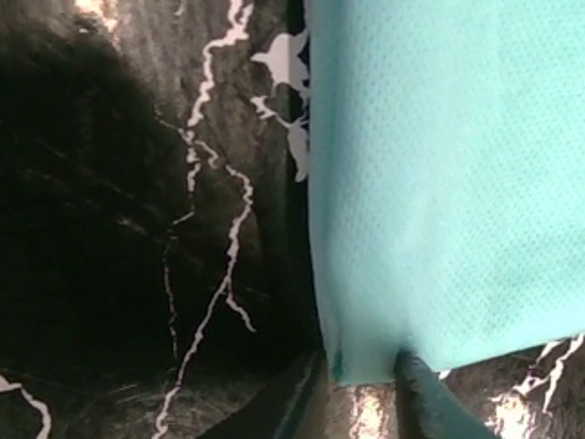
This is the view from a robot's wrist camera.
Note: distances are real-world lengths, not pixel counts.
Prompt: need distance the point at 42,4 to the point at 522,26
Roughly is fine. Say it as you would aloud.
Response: three inches

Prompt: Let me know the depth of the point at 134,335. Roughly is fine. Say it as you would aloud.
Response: five inches

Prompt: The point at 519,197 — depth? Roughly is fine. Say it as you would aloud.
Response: six inches

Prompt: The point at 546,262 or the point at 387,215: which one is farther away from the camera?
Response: the point at 546,262

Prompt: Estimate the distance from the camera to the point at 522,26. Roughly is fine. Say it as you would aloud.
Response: five inches

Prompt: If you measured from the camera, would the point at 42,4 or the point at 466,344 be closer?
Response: the point at 42,4

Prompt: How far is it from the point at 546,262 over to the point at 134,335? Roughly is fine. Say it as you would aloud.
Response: four inches

